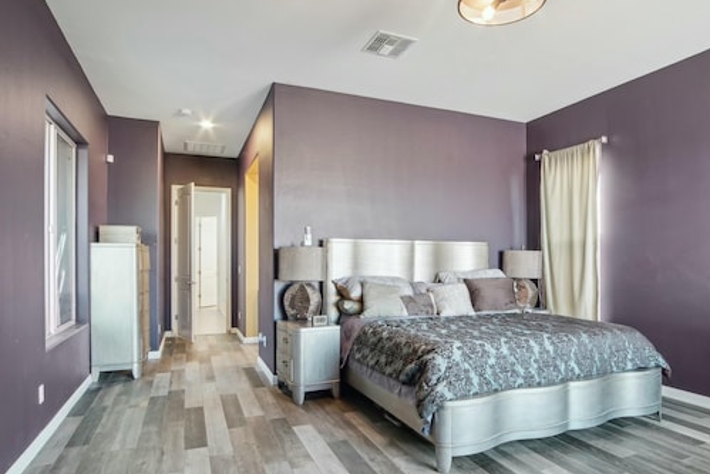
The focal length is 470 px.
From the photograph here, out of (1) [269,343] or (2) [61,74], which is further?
(1) [269,343]

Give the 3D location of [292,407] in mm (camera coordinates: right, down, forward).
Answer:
(-493, 1370, 3822)

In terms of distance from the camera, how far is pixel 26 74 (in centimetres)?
291

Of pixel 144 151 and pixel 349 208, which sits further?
pixel 144 151

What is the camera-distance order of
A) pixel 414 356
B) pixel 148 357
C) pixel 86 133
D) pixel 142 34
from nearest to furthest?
pixel 414 356
pixel 142 34
pixel 86 133
pixel 148 357

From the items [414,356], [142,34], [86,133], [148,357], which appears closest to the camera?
[414,356]

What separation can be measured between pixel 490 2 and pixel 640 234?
2805 millimetres

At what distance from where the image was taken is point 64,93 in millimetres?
3731

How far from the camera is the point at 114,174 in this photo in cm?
574

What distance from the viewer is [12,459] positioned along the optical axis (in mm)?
2593

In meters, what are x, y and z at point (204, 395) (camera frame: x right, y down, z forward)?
(-1.31, 1.38, 4.22)

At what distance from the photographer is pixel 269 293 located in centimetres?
461

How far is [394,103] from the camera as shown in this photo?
5.00 m

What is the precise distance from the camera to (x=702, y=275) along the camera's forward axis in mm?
3659

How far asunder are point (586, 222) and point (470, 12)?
112 inches

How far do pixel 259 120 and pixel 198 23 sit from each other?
207 cm

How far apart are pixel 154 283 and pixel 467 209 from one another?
4.06m

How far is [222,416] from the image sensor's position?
3.64m

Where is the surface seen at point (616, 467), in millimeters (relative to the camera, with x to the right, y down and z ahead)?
(1507, 1325, 2606)

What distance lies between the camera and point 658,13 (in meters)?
3.10

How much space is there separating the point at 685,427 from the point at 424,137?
11.5 feet

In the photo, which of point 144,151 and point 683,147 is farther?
point 144,151

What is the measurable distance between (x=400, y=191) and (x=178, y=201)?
11.9 ft
